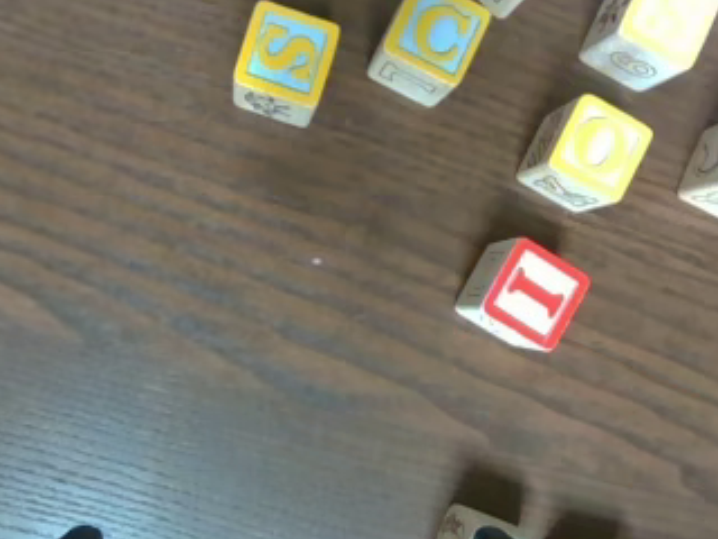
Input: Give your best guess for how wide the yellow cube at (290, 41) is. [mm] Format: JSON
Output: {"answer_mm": 29}
